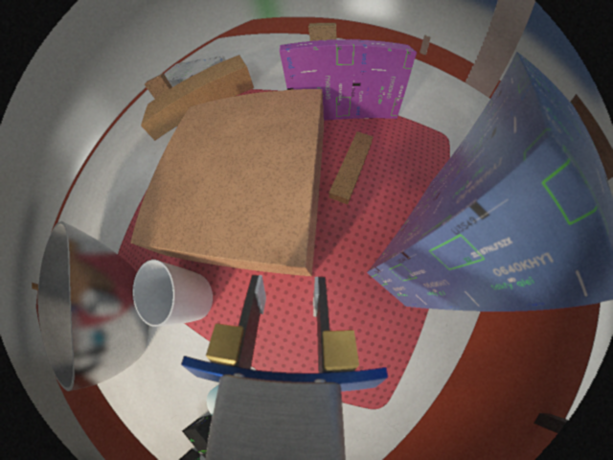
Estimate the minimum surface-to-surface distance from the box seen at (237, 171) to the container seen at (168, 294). 12 millimetres
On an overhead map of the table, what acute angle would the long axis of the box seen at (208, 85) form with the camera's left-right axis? 23°
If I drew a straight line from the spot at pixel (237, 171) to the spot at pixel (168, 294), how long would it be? 176 millimetres
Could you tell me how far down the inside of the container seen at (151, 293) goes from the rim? 65 millimetres
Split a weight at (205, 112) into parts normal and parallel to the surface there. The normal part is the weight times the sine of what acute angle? 90°
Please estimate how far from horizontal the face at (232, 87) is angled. 90°
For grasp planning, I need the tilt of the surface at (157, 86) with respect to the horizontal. 90°
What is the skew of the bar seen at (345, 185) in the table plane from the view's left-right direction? 65°
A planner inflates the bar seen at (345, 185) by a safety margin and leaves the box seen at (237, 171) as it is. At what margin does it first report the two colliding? 13 millimetres
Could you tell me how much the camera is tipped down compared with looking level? 71°
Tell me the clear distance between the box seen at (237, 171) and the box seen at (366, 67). 8 millimetres
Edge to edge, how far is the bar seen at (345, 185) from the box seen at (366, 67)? 44 millimetres
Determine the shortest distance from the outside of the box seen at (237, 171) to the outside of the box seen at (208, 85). 96 millimetres
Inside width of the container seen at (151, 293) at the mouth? 63 millimetres
